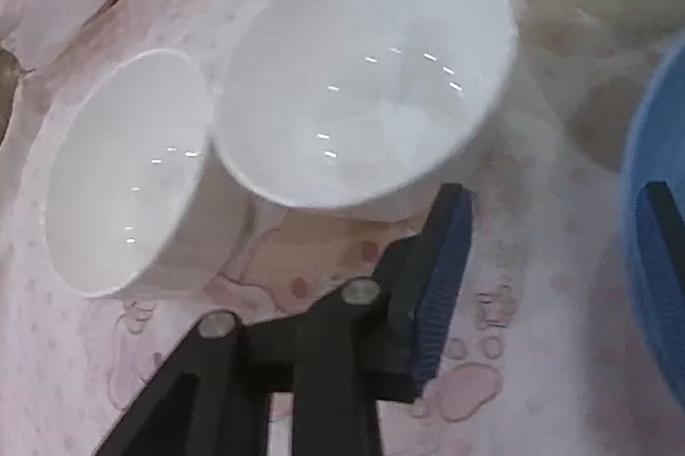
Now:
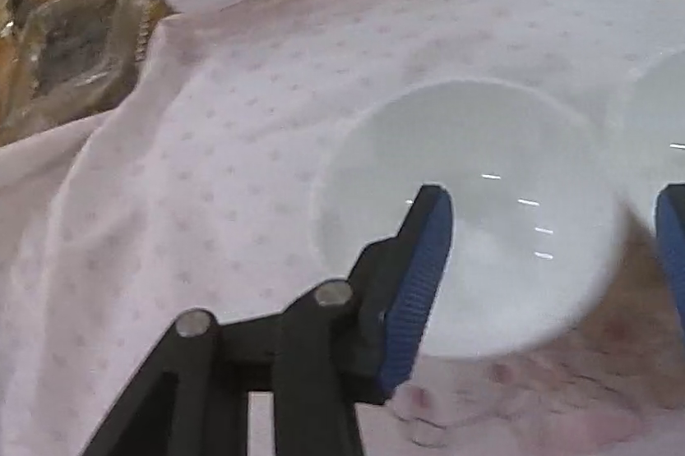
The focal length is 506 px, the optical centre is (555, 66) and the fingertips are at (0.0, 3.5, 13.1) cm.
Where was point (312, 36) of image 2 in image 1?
[115, 61]
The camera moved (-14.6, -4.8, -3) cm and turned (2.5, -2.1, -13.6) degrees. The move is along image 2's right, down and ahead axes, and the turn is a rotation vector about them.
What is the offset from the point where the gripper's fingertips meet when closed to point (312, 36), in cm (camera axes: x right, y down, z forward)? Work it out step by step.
Match in image 1: (115, 61)
Lens distortion: too large to triangulate
Depth ~ 31.5 cm
Right of the camera ~ -16.5 cm
Down from the camera ~ -2.0 cm
Offset = (right, down, depth) - fingertips = (-16.5, -2.0, 31.5) - (0.0, 3.5, 13.1) = (-16.5, -5.5, 18.4) cm
Between the fingers? no
